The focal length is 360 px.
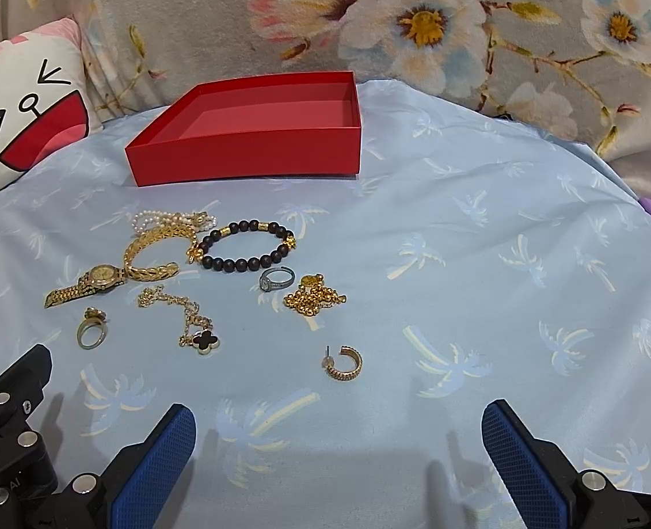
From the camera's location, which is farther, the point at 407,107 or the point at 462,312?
the point at 407,107

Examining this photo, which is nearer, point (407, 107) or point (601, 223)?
point (601, 223)

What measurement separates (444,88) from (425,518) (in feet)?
1.808

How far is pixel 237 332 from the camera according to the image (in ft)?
0.601

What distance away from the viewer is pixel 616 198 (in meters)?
0.374

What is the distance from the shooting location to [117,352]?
0.550 ft

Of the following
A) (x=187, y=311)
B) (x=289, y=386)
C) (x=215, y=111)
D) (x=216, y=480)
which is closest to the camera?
(x=216, y=480)

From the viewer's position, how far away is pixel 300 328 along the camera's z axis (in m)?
0.187

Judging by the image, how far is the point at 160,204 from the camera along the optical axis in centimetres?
30.9

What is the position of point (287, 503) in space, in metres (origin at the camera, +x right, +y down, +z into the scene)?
(-0.015, 0.089, 0.111)

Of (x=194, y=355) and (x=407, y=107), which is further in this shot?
(x=407, y=107)

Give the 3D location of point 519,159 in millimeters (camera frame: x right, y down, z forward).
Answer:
(231, -133, 373)

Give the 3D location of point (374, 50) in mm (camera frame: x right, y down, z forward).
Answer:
(70, -328, 469)

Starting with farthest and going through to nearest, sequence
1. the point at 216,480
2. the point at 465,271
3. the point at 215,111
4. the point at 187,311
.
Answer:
the point at 215,111
the point at 465,271
the point at 187,311
the point at 216,480

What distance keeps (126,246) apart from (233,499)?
0.703ft

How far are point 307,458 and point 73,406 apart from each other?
122mm

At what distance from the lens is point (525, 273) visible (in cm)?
22.9

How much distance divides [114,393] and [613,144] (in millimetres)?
673

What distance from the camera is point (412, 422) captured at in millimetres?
142

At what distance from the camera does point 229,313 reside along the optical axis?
196 mm

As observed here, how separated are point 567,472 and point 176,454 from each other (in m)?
0.110

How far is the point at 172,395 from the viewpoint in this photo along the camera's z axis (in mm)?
149

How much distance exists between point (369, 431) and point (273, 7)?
56.0 cm
